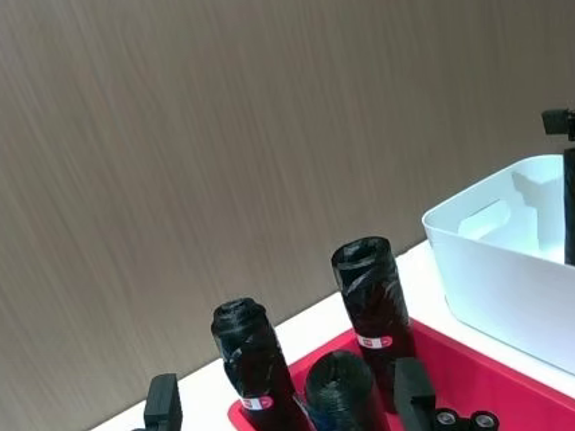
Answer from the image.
**What distance is the point at (274, 177) from the camera at? Measure in inches. Tell me briefly.**
Maybe 23.8 inches.

**Are the camera and the point at (226, 364) less than 9 inches apart? Write 1 for yes and 0 for no.**
0

**Between the point at (340, 328) and the point at (469, 57), which is at greater depth? Tell me briefly.**
Farther: the point at (469, 57)

